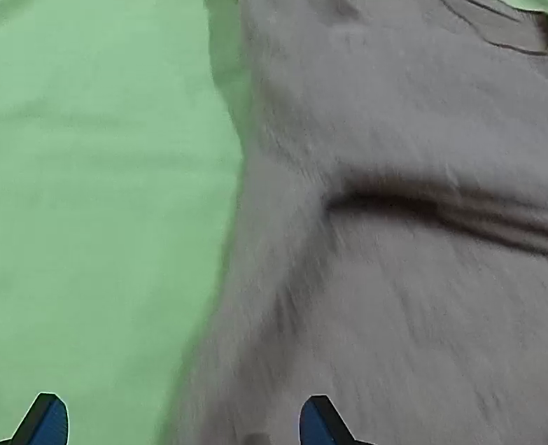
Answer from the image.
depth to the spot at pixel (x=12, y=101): 23.1 centimetres
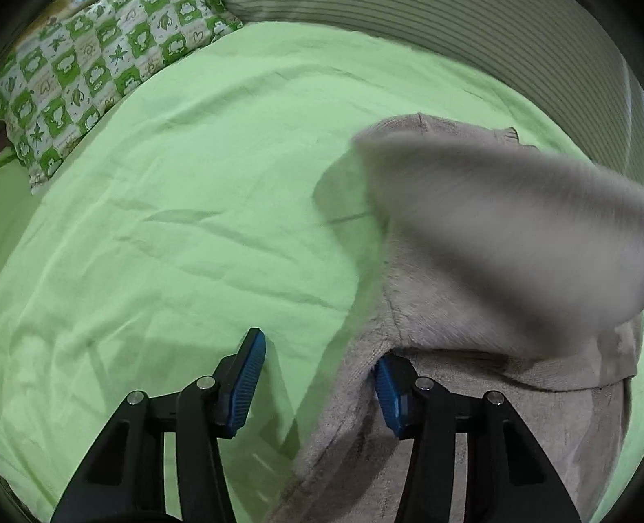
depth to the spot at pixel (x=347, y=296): 16.0 centimetres
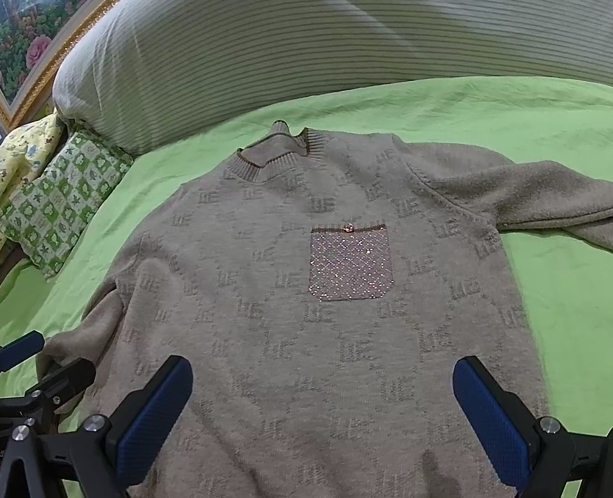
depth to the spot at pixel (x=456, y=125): 39.5 centimetres
